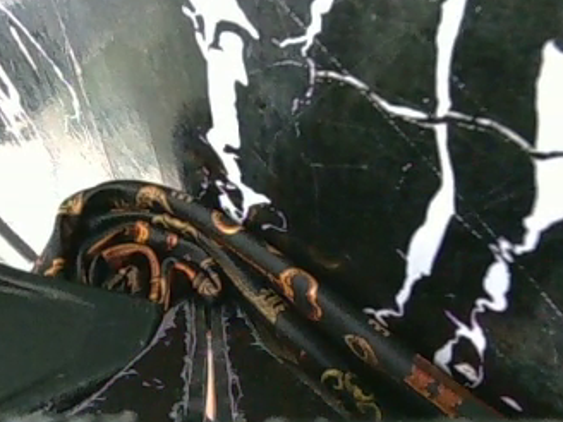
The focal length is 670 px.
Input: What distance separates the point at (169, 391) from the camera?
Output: 0.088 meters.
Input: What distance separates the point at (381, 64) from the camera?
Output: 0.070 meters.
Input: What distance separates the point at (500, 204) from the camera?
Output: 0.072 meters.
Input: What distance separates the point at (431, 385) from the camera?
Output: 0.104 meters.
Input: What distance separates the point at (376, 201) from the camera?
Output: 0.088 meters.
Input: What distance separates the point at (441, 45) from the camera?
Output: 0.063 meters.
